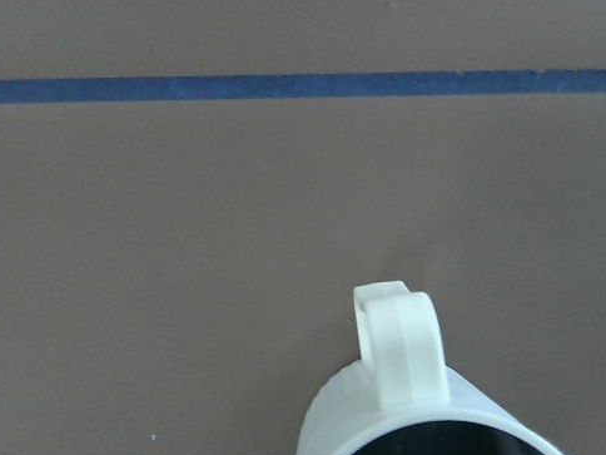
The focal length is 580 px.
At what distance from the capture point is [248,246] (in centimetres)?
24.0

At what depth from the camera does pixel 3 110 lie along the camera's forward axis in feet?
0.805

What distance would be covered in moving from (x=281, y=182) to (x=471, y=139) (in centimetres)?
8.0

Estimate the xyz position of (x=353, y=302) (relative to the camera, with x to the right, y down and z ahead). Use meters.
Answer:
(0.021, 0.031, 0.238)

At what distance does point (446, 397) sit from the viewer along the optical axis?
0.177 meters

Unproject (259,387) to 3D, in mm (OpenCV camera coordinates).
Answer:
(-18, 66, 238)

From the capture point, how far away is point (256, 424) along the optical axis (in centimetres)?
23.8

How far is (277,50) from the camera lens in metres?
0.242

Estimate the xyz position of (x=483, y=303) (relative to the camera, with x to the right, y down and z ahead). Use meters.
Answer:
(0.074, 0.031, 0.236)

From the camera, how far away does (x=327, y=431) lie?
0.619 ft

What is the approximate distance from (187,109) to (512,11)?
0.141m

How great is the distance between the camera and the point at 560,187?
0.236m

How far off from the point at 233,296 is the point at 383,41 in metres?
0.122

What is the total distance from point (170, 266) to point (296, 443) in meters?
0.088

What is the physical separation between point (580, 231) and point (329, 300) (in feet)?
0.351

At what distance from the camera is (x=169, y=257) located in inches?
9.50

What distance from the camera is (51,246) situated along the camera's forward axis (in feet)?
0.798

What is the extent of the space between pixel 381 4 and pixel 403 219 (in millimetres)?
90
